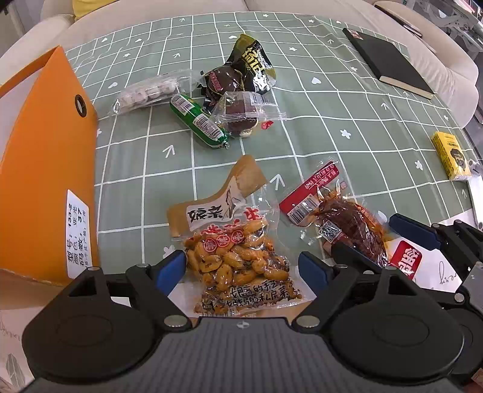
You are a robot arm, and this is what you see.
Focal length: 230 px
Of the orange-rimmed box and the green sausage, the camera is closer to the orange-rimmed box.
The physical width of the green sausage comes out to 2 cm.
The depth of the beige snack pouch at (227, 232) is 14 cm.
